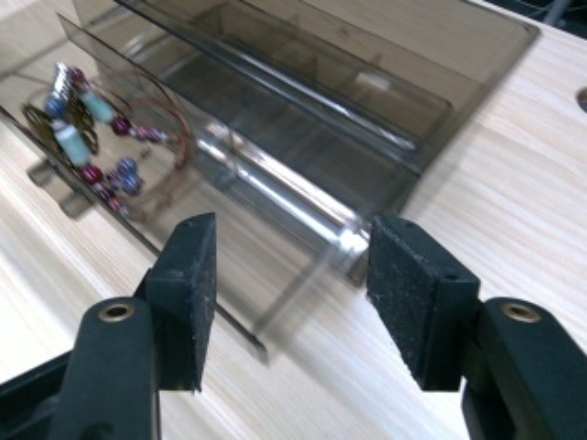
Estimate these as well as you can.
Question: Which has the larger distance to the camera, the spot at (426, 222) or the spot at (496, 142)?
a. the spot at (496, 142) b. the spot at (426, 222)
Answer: a.

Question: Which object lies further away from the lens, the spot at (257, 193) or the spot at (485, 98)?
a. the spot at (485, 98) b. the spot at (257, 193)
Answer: b.

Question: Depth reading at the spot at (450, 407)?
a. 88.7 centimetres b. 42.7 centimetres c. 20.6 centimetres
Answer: c.

